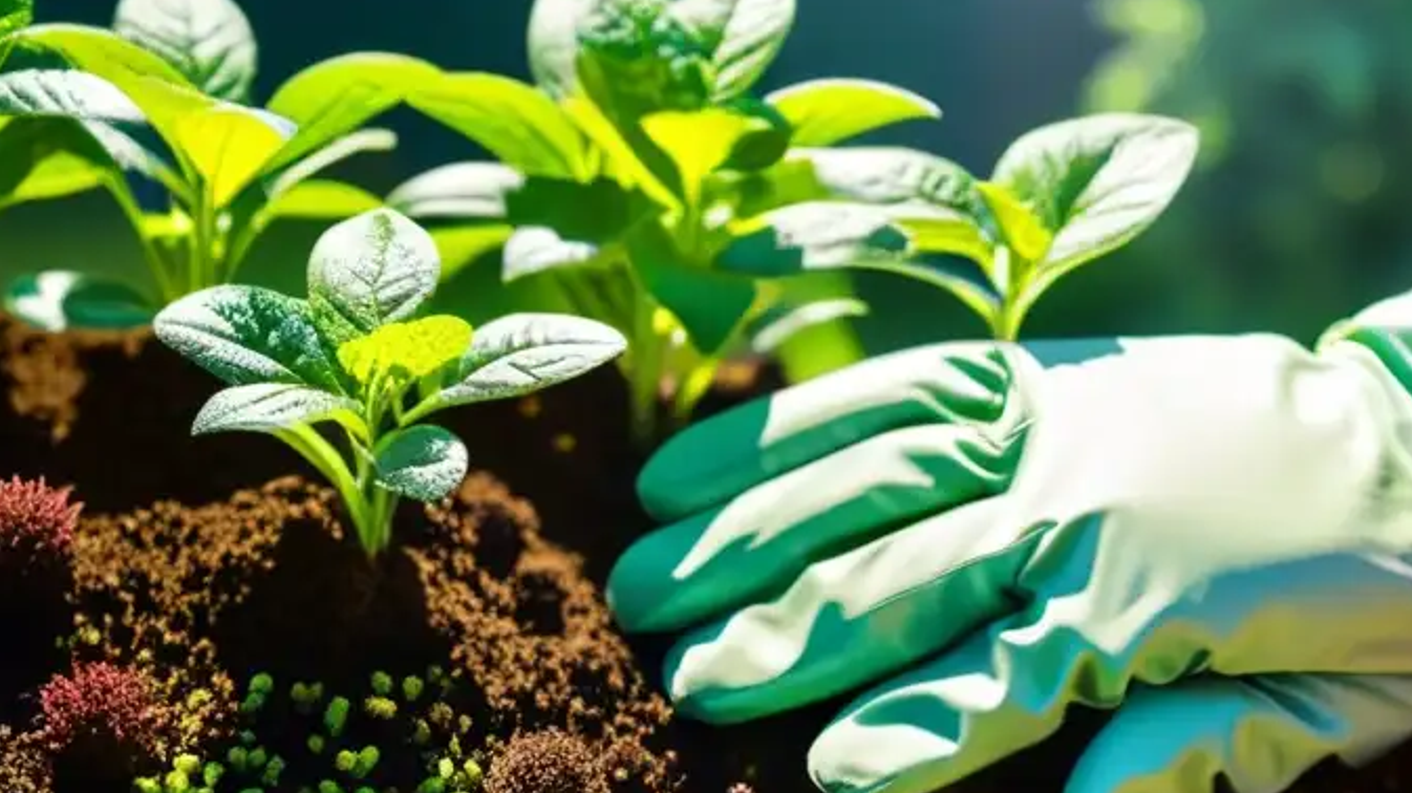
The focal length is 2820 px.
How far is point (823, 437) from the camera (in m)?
0.701
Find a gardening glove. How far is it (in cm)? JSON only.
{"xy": [1169, 540], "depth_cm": 66.3}
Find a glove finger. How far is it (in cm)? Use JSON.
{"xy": [1234, 743], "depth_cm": 66.2}
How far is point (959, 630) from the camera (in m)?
0.673
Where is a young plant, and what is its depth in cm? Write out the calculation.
Location: (653, 166)
Opposite edges: (412, 84), (894, 248)
Size in pixels = √((894 − 412)² + (248 − 84)²) = 509 px
True size ≈ 12.8 cm
Depth = focal length × true size / size in pixels = 2820 × 12.8 / 509 = 70.9 cm
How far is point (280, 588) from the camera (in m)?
0.644
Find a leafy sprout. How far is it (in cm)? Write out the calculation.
Location: (370, 363)
Opposite edges: (156, 330), (615, 355)
Size in pixels = √((615 − 156)² + (355 − 330)²) = 460 px
True size ≈ 10.2 cm
Depth = focal length × true size / size in pixels = 2820 × 10.2 / 460 = 62.5 cm
